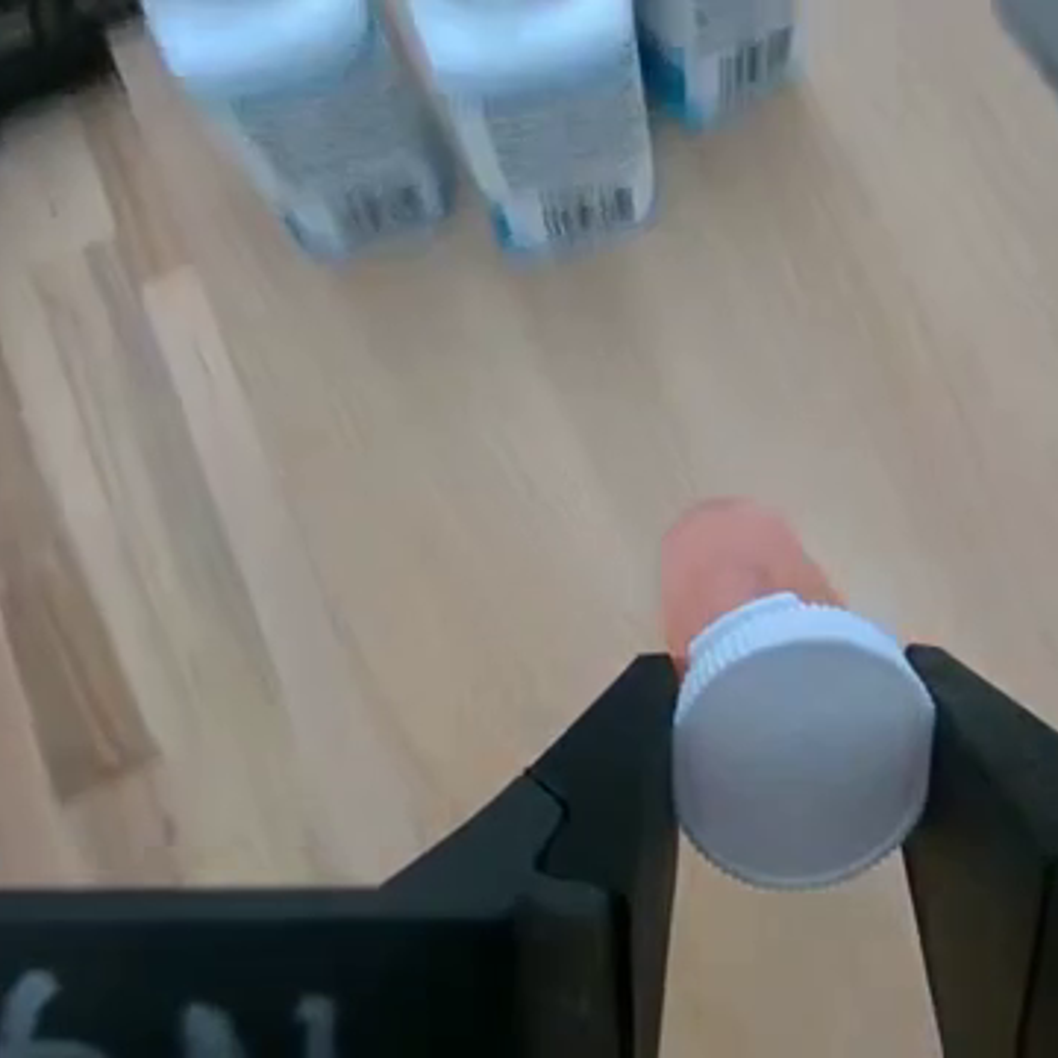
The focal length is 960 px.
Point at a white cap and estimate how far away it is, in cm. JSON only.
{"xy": [809, 706], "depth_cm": 8.8}
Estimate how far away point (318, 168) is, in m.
0.19
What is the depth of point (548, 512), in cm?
19.8
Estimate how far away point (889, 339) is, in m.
0.20
